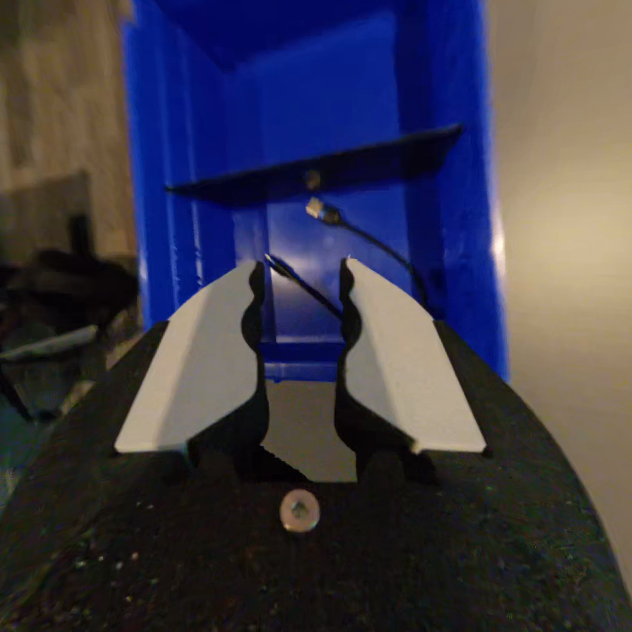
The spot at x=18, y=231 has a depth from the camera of 152.9 centimeters.
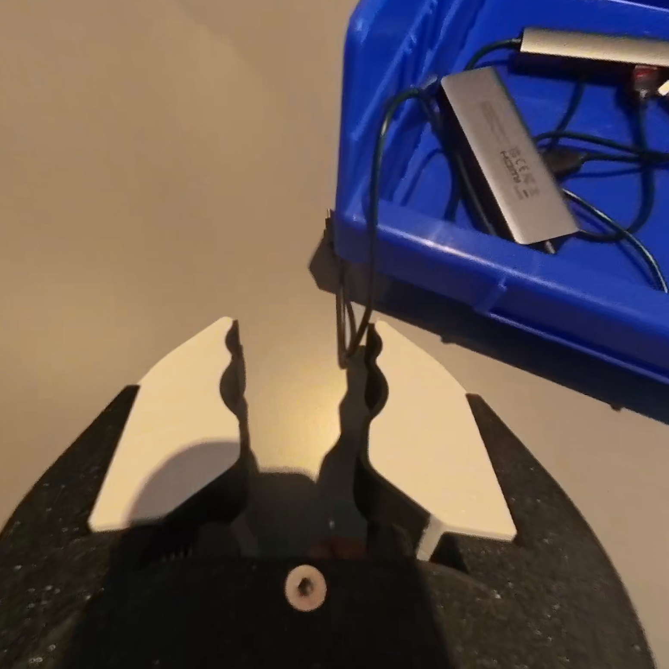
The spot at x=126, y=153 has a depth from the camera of 20.4 centimeters.
